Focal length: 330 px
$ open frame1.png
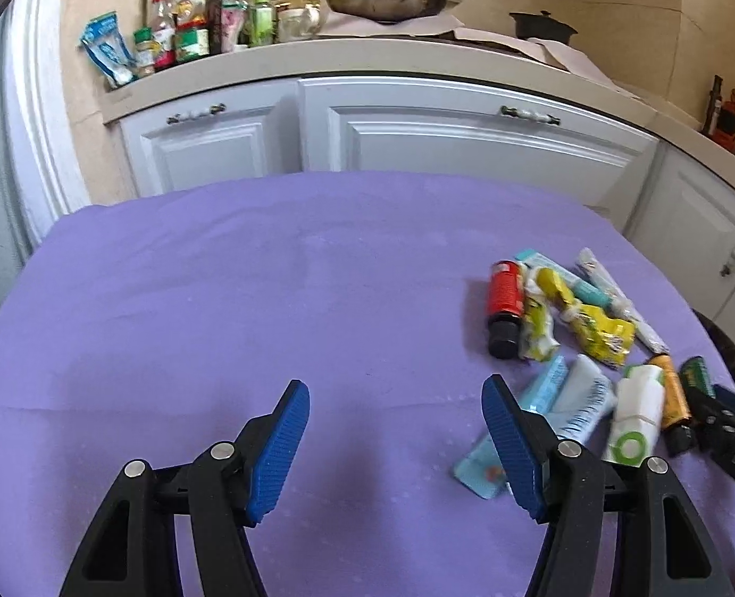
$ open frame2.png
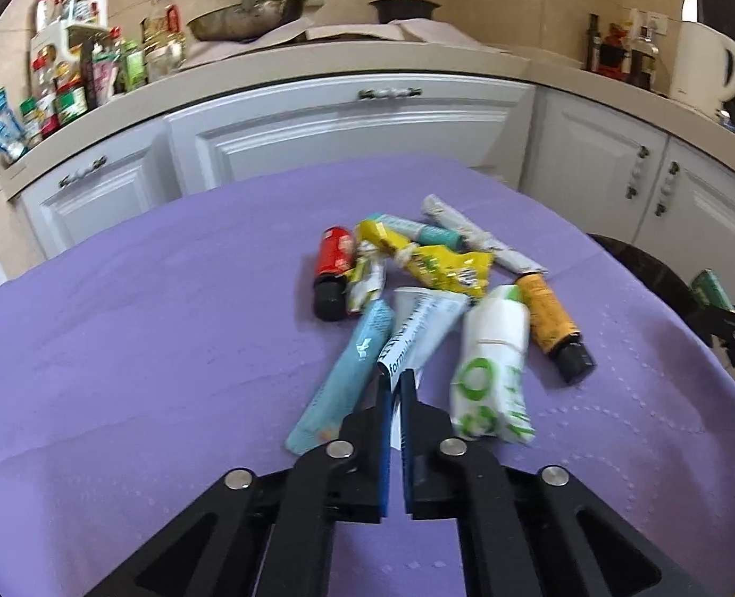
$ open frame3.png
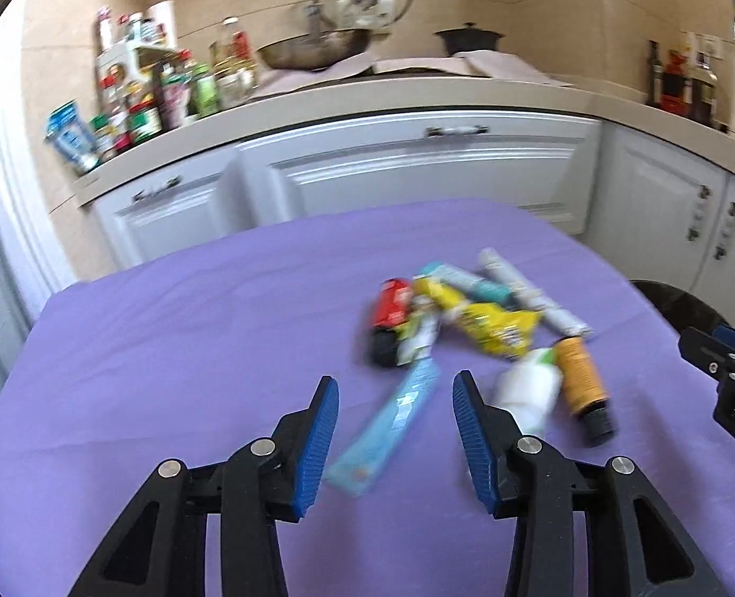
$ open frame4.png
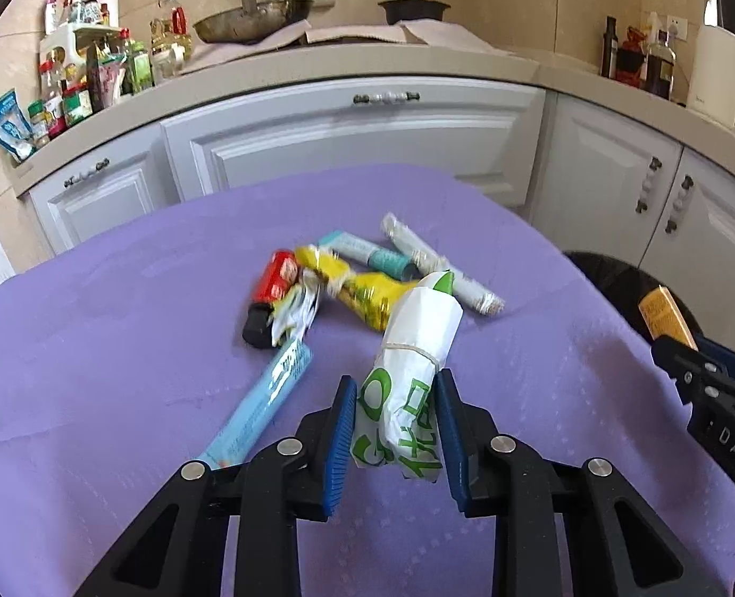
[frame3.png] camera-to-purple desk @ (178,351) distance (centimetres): 24.6
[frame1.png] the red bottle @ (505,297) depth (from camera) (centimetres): 19.0
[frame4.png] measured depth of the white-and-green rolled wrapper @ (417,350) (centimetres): 11.4
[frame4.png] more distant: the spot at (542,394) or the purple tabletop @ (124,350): purple tabletop @ (124,350)
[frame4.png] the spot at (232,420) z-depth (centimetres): 14.0
